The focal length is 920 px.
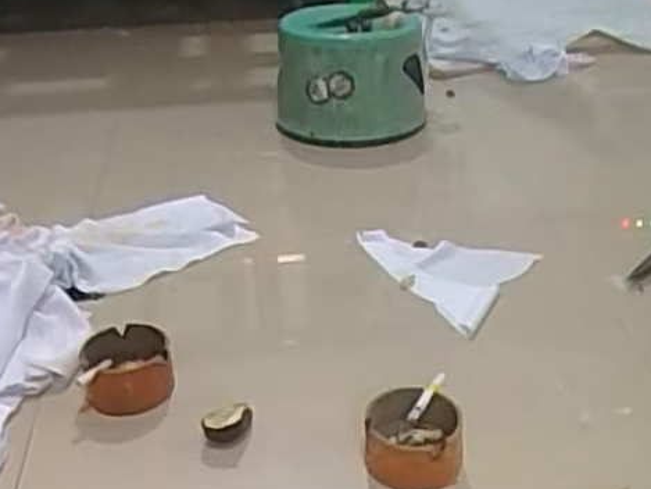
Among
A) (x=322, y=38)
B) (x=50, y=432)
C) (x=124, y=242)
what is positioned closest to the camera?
(x=50, y=432)

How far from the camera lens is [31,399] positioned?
0.896m

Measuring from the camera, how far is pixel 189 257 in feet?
3.750

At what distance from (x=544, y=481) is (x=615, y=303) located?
307 millimetres

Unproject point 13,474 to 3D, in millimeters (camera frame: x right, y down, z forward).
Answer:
(-278, 204, 831)

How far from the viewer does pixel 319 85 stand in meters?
1.454

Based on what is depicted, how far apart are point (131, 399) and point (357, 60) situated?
29.22 inches

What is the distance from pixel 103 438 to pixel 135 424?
3.2 centimetres

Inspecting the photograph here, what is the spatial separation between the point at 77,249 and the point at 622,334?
66.3 centimetres

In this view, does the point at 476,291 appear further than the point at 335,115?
No

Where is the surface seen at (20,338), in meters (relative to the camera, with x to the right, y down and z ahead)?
(-0.311, 0.095, 0.947)

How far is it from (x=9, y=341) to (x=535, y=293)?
58.7 centimetres

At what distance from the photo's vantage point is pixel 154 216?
124.9cm

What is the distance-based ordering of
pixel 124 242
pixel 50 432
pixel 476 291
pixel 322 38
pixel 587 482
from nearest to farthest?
pixel 587 482, pixel 50 432, pixel 476 291, pixel 124 242, pixel 322 38

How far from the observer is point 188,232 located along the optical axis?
3.915 feet

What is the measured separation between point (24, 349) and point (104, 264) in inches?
8.80

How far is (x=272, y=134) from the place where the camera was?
5.198 feet

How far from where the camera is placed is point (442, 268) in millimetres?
1118

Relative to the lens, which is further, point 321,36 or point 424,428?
point 321,36

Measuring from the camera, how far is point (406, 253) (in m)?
1.175

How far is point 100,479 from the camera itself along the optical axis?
81.9 cm

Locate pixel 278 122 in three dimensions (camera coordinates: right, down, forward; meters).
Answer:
(-0.080, -0.208, 1.565)

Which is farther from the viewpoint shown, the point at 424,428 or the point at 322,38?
the point at 322,38
